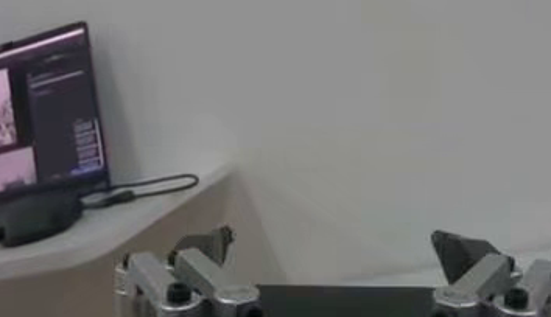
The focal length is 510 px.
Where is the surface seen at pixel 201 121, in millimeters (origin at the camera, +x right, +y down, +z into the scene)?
(-110, -56, 777)

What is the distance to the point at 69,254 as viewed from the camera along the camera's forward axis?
465 millimetres

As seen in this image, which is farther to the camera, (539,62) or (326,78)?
(326,78)

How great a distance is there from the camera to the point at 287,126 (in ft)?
2.418

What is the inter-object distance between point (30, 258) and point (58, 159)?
0.356m

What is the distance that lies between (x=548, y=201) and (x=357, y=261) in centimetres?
27.1

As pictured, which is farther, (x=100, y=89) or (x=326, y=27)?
(x=100, y=89)

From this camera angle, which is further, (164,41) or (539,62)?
(164,41)

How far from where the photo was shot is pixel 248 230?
2.572 ft

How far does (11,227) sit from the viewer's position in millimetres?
523

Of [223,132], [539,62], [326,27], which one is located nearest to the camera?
[539,62]

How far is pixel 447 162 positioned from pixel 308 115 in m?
0.201

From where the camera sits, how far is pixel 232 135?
0.765 meters

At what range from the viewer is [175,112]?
0.787 metres

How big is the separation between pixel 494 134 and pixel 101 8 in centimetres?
60.7

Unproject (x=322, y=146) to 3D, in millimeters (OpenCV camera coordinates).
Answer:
(68, -17, 726)

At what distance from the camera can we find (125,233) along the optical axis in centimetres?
50.0

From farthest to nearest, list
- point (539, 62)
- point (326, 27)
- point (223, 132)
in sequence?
point (223, 132)
point (326, 27)
point (539, 62)

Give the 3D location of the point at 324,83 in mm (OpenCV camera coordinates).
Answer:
(69, -106, 709)

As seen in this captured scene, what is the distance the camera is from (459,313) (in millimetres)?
148

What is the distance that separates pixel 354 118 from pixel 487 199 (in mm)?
209

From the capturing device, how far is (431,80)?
66.4 cm

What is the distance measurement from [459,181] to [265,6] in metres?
0.361
